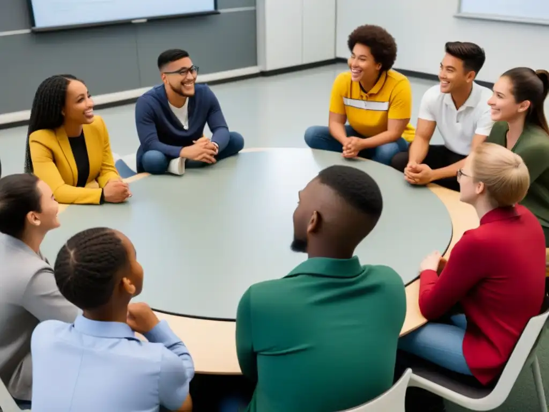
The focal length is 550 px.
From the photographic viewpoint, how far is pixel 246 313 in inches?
49.9

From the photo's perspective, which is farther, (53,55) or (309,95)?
(309,95)

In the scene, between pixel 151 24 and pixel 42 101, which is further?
pixel 151 24

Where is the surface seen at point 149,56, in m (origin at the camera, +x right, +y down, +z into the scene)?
(-1.42, -1.71, 6.31)

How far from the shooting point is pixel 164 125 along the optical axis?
3098 millimetres

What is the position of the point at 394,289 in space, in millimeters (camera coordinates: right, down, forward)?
(278, 194, 1288)

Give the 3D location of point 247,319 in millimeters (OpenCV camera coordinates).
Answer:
(-62, 261, 1274)

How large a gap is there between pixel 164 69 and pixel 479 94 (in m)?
1.69

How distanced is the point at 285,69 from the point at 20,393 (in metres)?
6.60

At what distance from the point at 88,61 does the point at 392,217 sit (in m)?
4.63

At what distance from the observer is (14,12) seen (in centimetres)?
525

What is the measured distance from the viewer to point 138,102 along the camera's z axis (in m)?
3.03

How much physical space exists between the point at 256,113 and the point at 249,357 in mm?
4763

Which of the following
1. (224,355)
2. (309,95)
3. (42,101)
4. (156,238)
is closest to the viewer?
(224,355)

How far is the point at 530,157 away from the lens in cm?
229

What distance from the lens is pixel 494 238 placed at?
5.16 feet

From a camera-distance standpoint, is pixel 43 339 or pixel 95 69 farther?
pixel 95 69

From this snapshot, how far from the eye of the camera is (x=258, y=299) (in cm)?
122

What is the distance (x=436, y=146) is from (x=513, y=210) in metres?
1.60

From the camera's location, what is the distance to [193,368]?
147cm

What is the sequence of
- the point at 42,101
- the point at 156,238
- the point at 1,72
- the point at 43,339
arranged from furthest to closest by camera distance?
the point at 1,72 → the point at 42,101 → the point at 156,238 → the point at 43,339

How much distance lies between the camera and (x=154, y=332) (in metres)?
1.47

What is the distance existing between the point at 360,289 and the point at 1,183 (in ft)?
3.69
